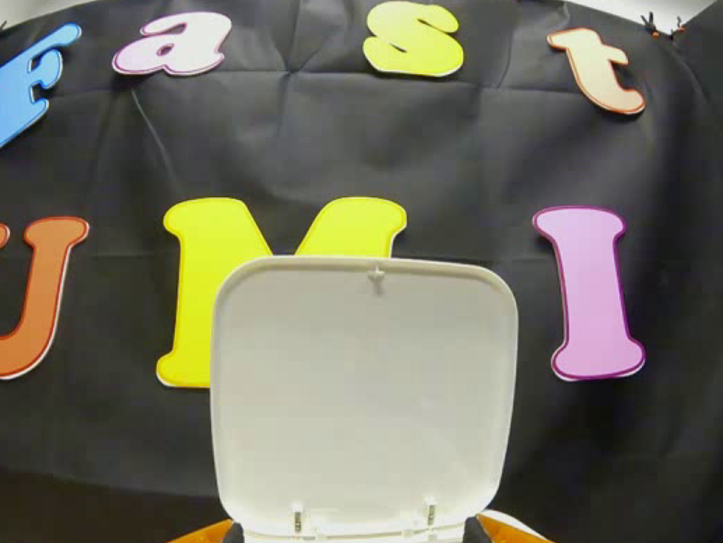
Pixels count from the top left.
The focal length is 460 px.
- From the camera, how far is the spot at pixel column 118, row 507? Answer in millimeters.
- 439 mm
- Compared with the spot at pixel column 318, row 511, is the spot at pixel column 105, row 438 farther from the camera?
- Yep
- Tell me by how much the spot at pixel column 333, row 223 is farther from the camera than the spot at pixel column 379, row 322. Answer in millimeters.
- 362 mm
